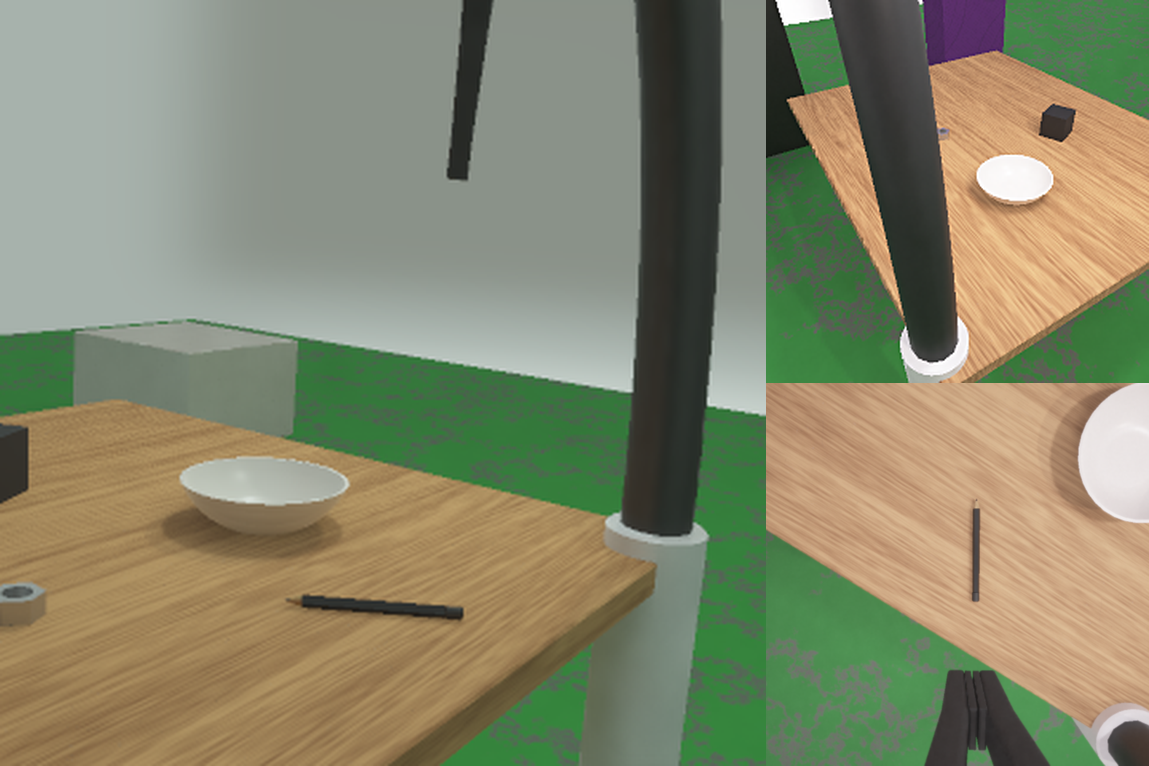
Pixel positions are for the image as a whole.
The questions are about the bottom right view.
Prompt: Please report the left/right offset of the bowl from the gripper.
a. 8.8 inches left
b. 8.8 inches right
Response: b

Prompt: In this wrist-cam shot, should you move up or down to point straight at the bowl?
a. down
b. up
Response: b

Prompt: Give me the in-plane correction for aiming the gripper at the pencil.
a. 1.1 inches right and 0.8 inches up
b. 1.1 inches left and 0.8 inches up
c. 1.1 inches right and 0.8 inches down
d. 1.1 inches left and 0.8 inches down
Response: a

